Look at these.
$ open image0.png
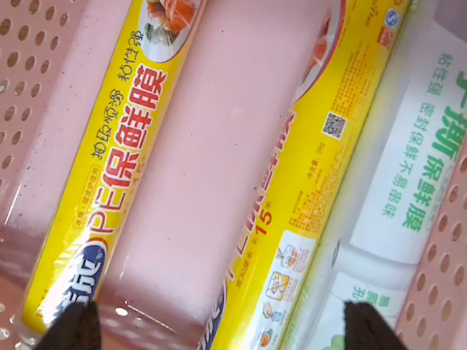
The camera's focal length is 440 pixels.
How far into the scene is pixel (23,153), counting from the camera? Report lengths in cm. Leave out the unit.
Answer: 28.5
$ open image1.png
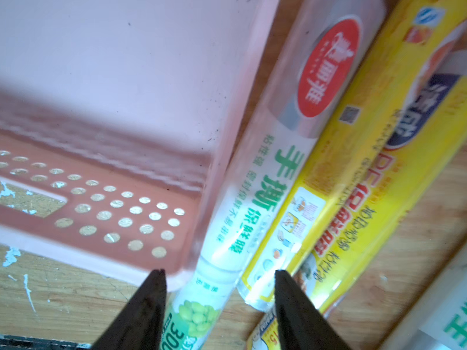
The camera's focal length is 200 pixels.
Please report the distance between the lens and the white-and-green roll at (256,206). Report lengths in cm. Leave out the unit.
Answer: 13.4
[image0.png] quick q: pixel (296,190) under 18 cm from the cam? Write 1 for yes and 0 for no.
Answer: 0
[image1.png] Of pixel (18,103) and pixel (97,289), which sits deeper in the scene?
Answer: pixel (97,289)
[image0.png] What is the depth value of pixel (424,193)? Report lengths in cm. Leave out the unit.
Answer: 22.0
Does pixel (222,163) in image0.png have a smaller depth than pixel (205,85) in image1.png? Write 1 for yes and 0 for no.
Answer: 0
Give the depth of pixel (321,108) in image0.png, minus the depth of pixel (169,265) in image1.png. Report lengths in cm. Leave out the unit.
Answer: 11.3
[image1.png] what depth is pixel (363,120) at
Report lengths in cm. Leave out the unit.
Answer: 13.2
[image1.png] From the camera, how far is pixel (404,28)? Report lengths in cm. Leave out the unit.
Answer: 12.3
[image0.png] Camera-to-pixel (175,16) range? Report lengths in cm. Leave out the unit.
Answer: 23.5
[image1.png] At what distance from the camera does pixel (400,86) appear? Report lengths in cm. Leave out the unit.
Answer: 12.4
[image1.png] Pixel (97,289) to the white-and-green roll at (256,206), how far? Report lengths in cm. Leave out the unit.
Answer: 20.5
